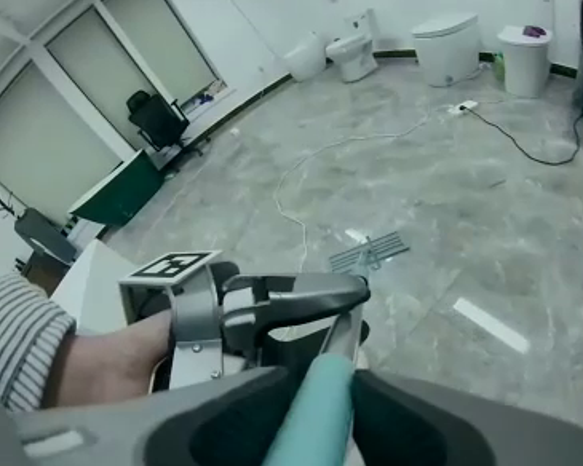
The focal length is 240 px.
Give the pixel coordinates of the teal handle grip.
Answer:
(305, 452)

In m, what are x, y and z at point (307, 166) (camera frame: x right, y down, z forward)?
(0.106, -0.462, 1.654)

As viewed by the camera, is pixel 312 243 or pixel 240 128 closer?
pixel 312 243

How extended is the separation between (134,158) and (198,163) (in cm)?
87.8

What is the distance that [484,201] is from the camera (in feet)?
2.80

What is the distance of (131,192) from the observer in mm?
2905

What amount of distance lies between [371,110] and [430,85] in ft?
1.97

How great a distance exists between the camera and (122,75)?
9.114ft

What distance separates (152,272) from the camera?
18.2 cm

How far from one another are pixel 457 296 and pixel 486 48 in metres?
2.44

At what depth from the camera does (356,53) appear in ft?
7.41

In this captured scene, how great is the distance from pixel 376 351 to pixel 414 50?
315.8 cm

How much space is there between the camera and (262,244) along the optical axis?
135.3cm

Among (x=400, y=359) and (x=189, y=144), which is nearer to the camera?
(x=400, y=359)

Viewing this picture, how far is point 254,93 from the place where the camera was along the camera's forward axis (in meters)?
3.73

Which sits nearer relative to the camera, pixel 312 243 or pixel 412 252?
pixel 412 252

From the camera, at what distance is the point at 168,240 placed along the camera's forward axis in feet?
6.57

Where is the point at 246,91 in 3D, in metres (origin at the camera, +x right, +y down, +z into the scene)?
(-0.758, -2.288, 3.661)
